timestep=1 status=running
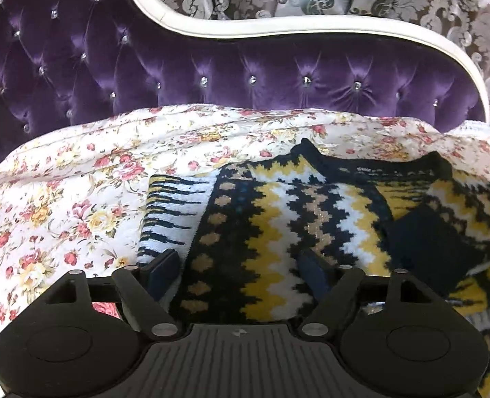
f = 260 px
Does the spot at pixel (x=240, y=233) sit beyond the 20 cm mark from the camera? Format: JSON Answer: {"result": false}
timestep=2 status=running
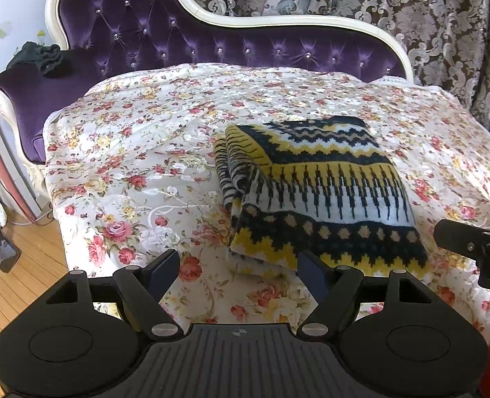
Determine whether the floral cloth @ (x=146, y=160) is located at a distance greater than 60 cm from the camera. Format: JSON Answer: {"result": false}
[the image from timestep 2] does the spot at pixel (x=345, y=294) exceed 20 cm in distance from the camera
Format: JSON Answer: {"result": false}
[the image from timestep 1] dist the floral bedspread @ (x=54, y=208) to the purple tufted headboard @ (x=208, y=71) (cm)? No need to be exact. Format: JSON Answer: {"result_cm": 34}
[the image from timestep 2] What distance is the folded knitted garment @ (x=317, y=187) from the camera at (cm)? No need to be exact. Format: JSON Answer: {"result_cm": 23}
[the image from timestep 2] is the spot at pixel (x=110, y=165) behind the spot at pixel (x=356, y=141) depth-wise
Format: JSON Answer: {"result": true}
